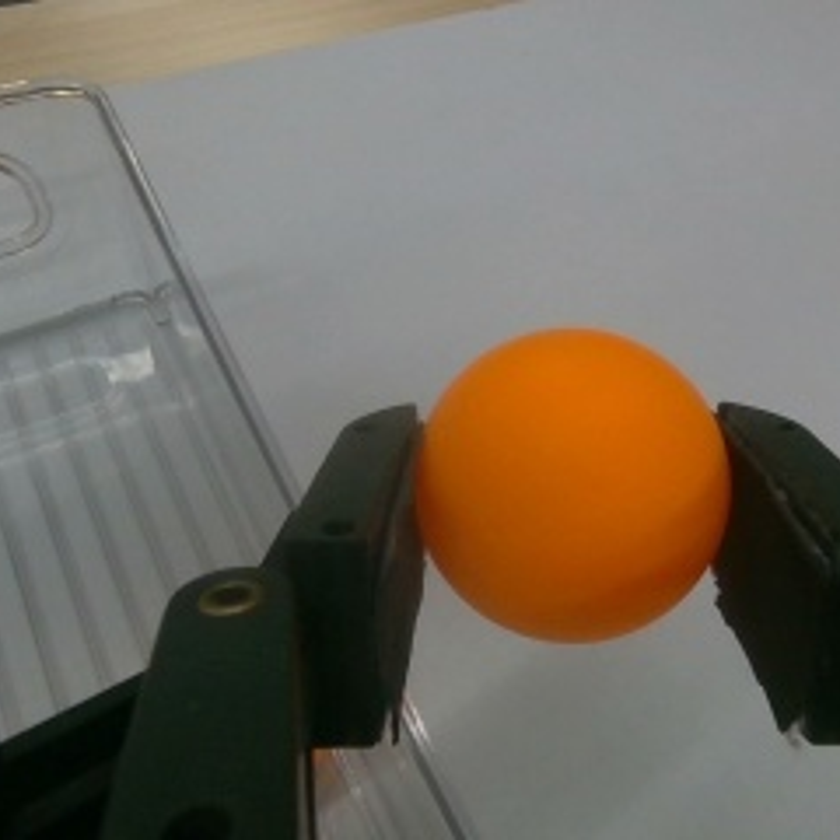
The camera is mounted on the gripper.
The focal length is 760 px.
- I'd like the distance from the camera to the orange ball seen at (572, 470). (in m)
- Looks like 0.070 m.
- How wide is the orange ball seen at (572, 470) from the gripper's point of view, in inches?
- Approximately 1.3 in.
